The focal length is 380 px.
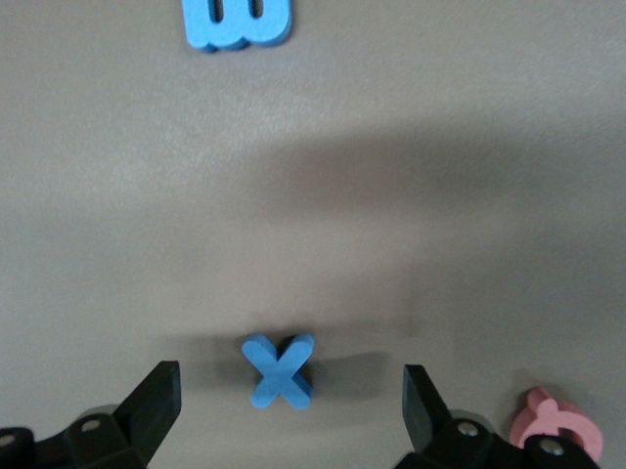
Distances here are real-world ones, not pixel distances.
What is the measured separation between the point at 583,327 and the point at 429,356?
61 mm

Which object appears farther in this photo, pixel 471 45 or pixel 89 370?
pixel 89 370

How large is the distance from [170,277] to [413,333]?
0.331 feet

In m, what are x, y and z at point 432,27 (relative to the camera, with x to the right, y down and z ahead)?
(0.040, -0.072, 0.128)

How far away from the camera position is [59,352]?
0.539ft

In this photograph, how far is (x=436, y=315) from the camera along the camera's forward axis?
0.150 metres

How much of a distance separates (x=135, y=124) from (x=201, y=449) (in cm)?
14.2

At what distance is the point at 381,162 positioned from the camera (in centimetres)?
13.9

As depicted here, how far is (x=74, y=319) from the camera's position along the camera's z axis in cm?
16.0

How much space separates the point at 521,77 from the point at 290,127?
82 mm

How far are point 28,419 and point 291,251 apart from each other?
0.147 meters

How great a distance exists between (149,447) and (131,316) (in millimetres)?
55

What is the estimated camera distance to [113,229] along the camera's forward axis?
0.150 metres

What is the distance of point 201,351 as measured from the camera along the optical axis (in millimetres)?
160

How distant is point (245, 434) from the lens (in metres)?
0.168

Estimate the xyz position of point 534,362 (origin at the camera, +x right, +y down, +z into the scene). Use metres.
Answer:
(0.088, 0.050, 0.152)

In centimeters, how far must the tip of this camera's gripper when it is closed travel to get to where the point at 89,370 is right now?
9.0

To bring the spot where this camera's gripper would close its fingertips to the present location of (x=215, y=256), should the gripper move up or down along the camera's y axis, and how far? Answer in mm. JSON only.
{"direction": "up", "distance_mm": 55}

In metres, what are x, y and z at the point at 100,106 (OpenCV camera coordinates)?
(-0.081, -0.050, 0.140)

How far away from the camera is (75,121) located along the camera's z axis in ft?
0.466

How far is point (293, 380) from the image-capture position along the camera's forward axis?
151 millimetres

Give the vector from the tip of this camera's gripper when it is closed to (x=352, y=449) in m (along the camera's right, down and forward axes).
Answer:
(0.026, 0.031, 0.002)

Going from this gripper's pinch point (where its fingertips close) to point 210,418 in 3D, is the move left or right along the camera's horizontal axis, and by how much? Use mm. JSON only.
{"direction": "left", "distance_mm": 36}
